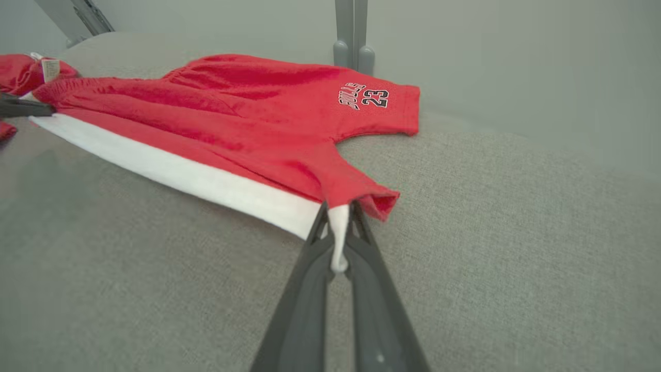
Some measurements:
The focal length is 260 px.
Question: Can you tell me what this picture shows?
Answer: A gripper pinches the edge of a red garment with a white band and the number 23, lying on a grey textured surface.

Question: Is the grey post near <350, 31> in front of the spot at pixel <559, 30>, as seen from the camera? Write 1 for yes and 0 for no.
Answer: 0

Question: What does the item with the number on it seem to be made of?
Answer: Soft fabric

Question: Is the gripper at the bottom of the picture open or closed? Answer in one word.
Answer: Closed

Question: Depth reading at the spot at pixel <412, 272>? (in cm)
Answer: 20.9 centimetres.

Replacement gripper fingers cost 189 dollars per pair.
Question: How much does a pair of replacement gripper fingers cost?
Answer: A pair of replacement gripper fingers costs 189 dollars.

